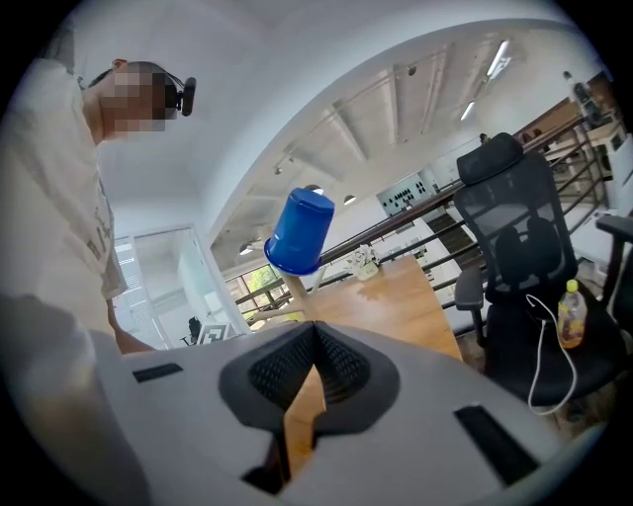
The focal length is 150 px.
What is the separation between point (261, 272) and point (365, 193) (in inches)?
243.90

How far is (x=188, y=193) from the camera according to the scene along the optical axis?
2074 millimetres

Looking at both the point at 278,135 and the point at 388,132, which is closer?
the point at 278,135

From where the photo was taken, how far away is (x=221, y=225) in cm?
213.9

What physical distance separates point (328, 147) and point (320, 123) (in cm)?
118.2

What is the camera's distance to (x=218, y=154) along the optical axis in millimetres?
1655

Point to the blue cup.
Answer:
[300, 232]

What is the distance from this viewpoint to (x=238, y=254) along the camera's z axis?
5455 millimetres

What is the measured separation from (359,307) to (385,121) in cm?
563.0

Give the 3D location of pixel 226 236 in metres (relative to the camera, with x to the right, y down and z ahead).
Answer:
(-3.492, -0.496, 5.186)

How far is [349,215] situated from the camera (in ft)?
22.92

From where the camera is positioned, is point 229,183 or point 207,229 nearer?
point 229,183

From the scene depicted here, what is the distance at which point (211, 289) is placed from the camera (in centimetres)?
193.3

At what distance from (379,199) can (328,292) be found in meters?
7.14

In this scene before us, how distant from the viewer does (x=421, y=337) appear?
0.26m

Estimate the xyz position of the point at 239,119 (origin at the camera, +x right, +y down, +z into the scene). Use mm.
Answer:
(-954, -1591, 1343)

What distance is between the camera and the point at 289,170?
4179 mm

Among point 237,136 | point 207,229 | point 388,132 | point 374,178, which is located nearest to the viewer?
point 237,136
